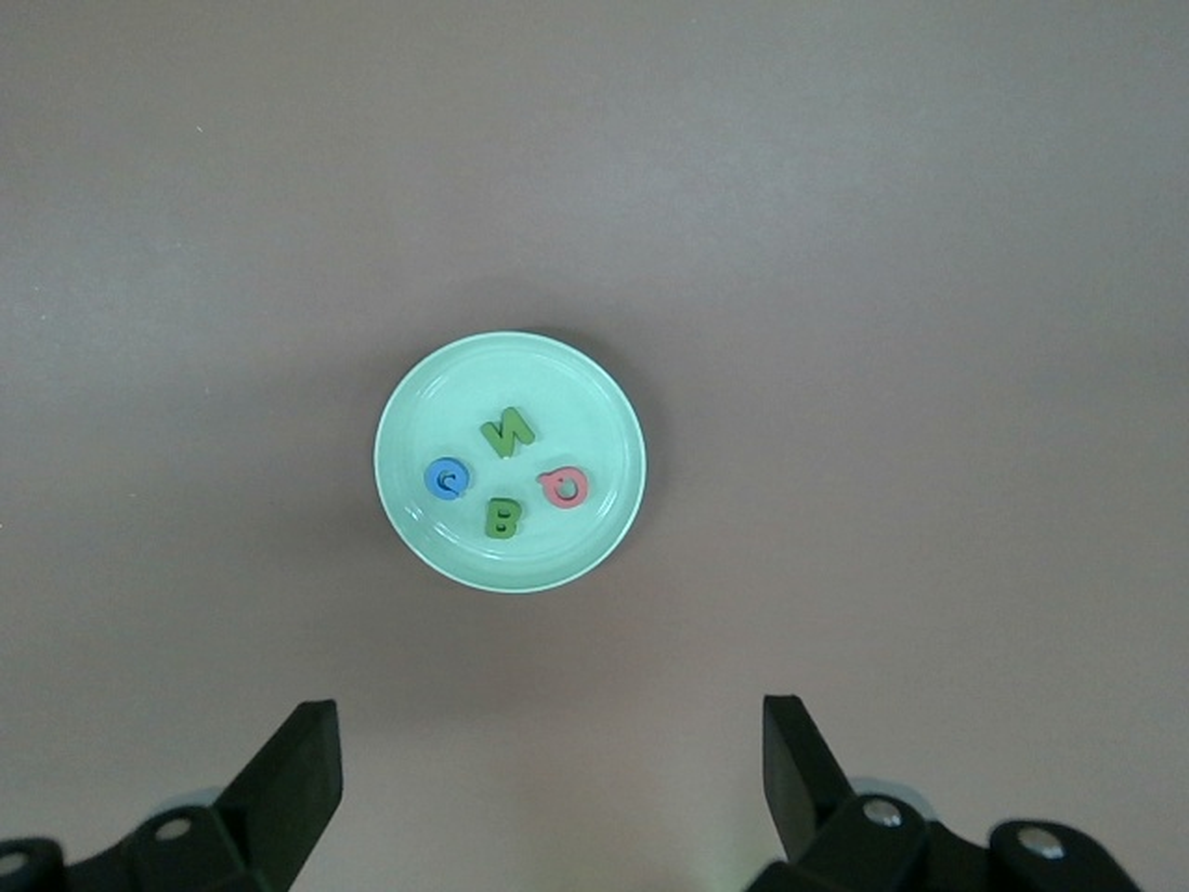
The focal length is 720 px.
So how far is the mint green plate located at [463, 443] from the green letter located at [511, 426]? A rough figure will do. About 40mm.
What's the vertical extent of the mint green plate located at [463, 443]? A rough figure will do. About 20mm.
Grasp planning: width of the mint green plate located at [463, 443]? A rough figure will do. About 197mm.
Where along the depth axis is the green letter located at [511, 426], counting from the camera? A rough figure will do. About 537mm.
